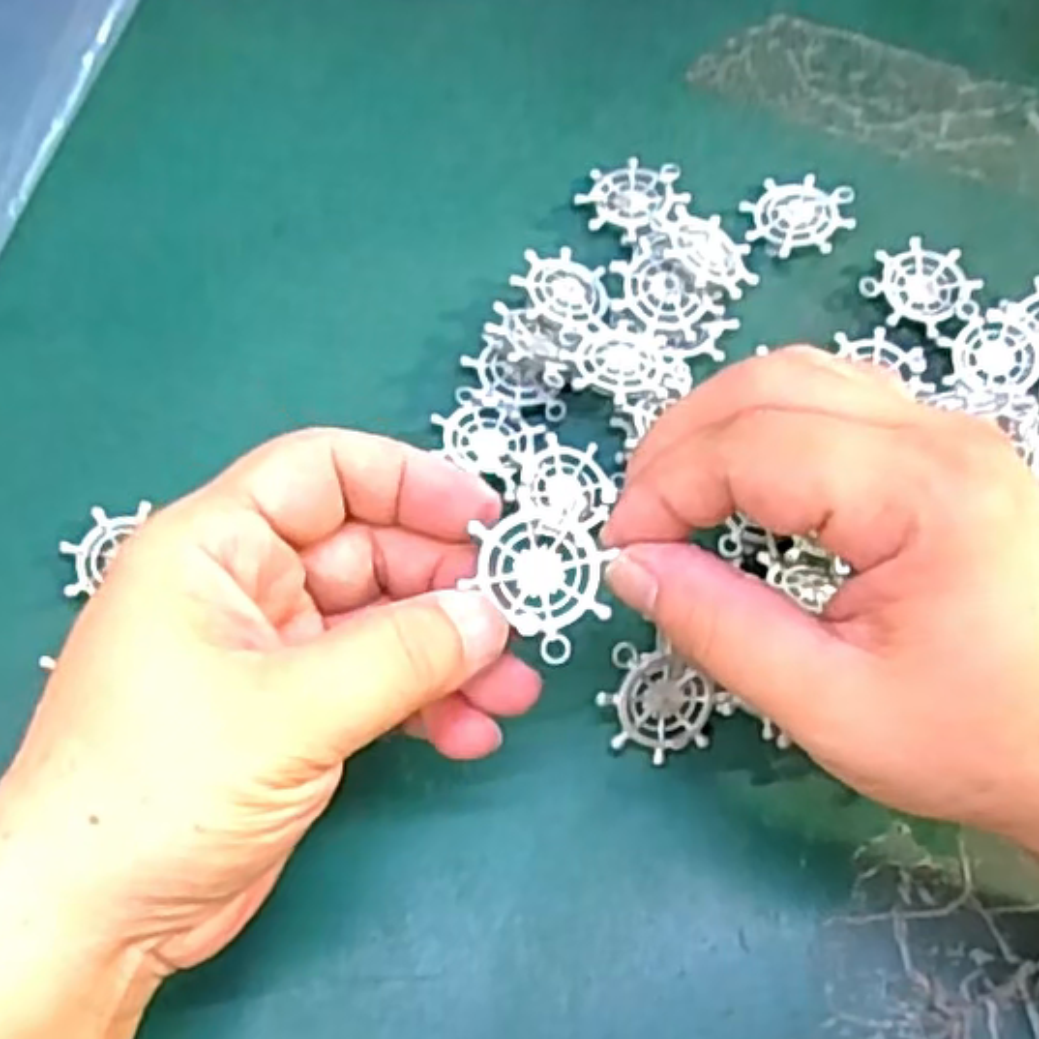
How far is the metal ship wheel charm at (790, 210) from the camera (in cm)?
35.0
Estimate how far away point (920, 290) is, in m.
0.34
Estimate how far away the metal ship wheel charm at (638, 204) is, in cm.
34.9
